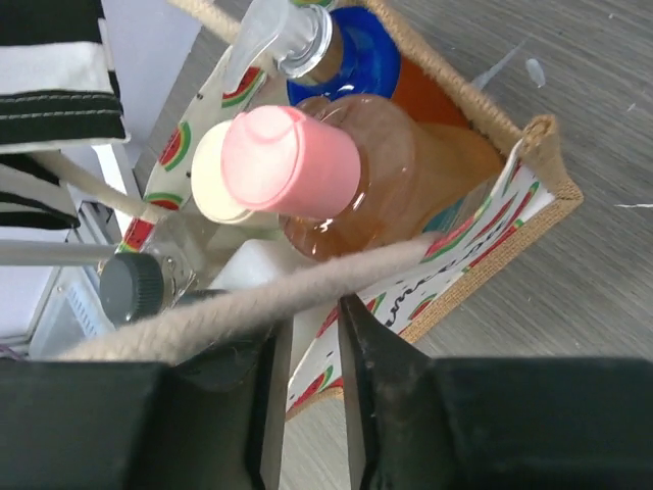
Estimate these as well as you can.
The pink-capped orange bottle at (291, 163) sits 6 cm from the gripper's fingertips.
